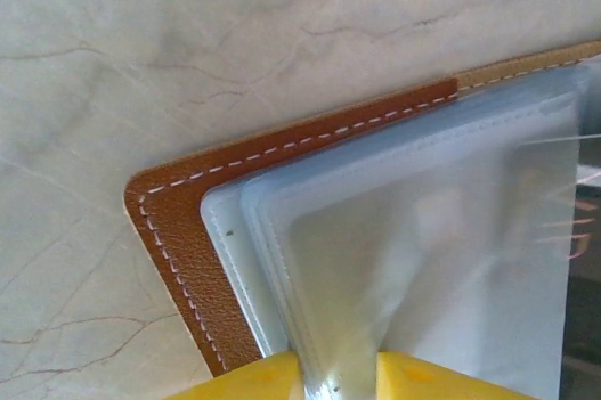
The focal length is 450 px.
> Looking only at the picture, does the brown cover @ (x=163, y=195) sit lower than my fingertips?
no
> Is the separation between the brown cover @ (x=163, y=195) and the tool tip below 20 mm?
no
